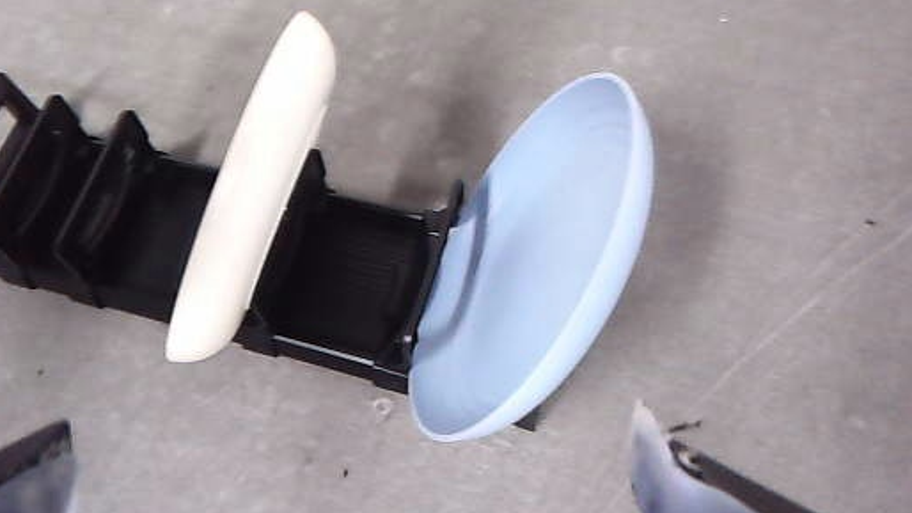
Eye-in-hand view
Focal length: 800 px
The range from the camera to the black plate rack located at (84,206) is 50.9 cm.
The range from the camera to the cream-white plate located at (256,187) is 34.6 cm.
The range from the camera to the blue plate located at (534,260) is 43.3 cm.
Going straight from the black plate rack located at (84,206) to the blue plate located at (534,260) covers 28.3 cm.
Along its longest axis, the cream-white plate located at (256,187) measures 17.7 cm.
